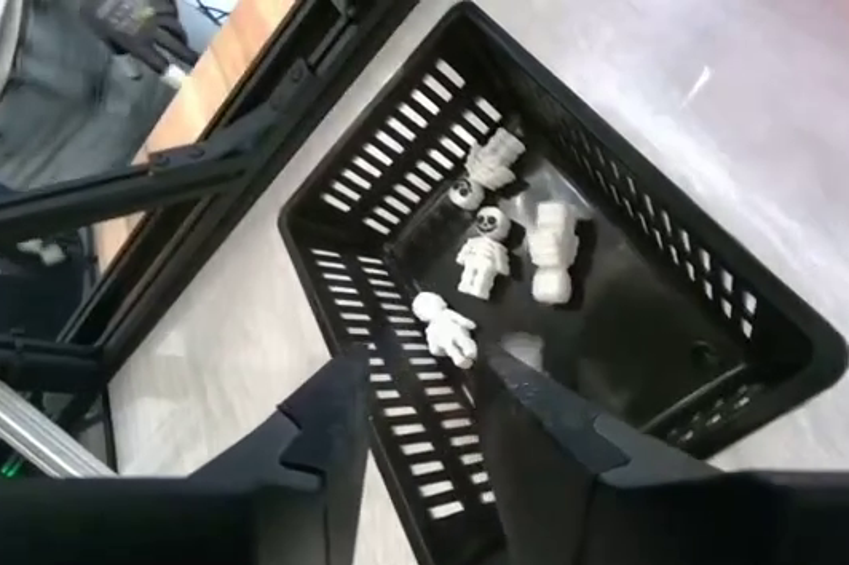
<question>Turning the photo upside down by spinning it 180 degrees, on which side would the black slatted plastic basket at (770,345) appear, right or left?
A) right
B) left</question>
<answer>B</answer>
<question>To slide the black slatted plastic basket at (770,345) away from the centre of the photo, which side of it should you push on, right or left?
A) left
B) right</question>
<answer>A</answer>
